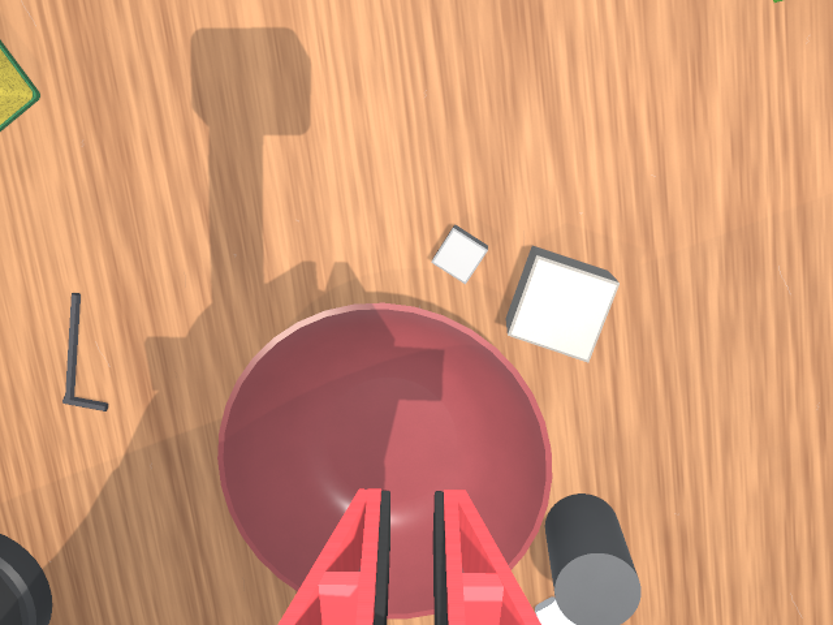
the bowl near <385, 431> horizontal side vs hand:
left
the cube near <460, 254> lateral side relative to the gripper:
right
TCP approach offset of the bowl near <385, 431> (centimeters):
23.3
the cylinder near <590, 563> from gripper fingertips (centimeters):
27.6
